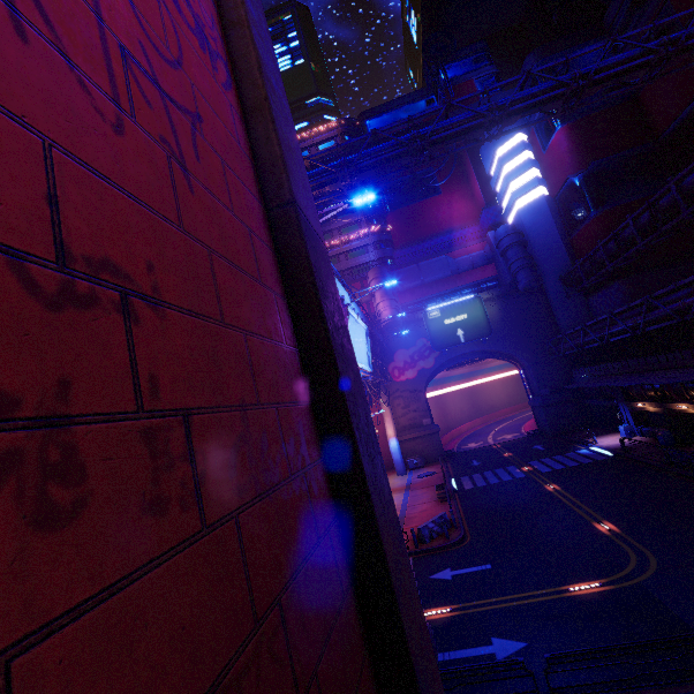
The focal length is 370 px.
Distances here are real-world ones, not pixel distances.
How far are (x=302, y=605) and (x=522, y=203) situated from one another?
5321 centimetres

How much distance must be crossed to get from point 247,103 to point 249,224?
1776 mm

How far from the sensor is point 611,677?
9.81 m

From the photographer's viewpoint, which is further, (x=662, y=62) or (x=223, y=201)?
(x=662, y=62)

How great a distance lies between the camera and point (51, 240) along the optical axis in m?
1.21

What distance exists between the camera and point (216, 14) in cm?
404

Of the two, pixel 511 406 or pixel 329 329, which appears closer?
pixel 329 329

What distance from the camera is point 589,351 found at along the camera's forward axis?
36868 millimetres

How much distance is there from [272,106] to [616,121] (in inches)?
1877

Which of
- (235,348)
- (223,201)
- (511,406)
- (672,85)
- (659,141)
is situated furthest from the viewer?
(511,406)

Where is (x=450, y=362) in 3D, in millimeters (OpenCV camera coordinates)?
(13747, 2061, 49018)

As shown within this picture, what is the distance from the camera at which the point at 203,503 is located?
5.14 ft

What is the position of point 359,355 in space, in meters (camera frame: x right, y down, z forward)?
(0.71, 0.50, 21.55)

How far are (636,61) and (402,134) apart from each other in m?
38.7

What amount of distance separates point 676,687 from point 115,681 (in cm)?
1363

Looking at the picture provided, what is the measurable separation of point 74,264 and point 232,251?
140 centimetres

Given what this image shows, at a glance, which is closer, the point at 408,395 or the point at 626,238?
the point at 626,238

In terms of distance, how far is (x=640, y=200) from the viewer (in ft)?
116

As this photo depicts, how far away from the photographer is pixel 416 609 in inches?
148

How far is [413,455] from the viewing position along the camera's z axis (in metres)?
45.7

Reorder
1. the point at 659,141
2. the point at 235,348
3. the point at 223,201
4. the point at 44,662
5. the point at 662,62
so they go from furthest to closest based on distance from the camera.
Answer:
the point at 659,141 > the point at 662,62 > the point at 223,201 > the point at 235,348 > the point at 44,662

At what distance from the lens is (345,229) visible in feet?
206

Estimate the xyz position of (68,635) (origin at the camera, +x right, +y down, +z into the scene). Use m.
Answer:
(-0.70, 0.72, 0.94)
